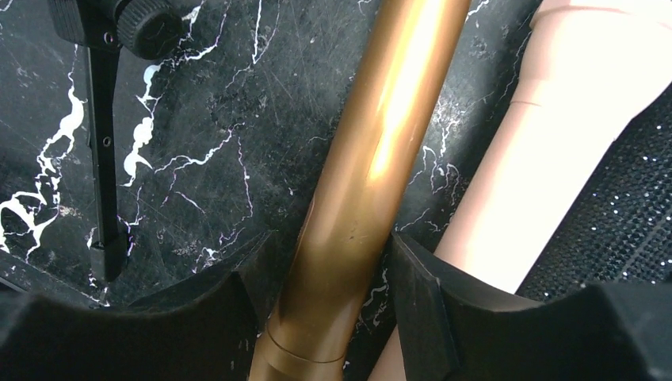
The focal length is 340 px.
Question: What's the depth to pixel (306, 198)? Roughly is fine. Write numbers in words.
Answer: sixteen centimetres

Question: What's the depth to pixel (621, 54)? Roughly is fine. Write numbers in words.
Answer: ten centimetres

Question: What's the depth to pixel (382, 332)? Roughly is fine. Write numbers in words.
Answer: seventeen centimetres

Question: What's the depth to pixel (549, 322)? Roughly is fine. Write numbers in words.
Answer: four centimetres

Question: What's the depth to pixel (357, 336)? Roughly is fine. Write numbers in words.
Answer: seventeen centimetres

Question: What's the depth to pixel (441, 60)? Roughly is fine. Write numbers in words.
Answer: twelve centimetres

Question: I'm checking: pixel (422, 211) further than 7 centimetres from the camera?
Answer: yes

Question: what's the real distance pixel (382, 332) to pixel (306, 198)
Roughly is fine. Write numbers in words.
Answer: eight centimetres

